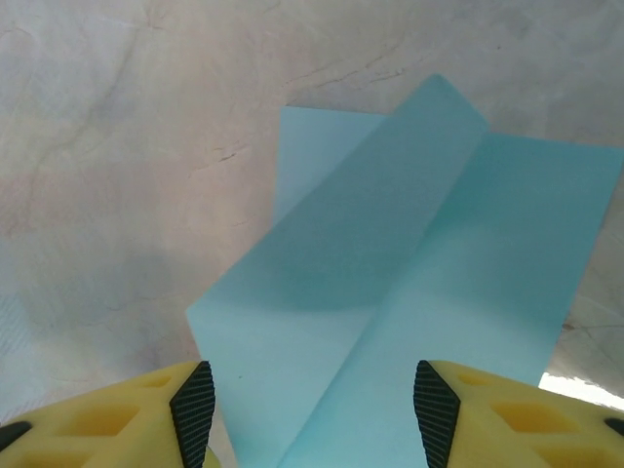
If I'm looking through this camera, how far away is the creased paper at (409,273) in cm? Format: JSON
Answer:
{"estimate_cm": 11.7}
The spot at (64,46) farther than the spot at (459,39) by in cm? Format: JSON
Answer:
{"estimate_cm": 11.2}
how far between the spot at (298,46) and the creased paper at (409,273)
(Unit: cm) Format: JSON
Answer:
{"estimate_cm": 8.1}
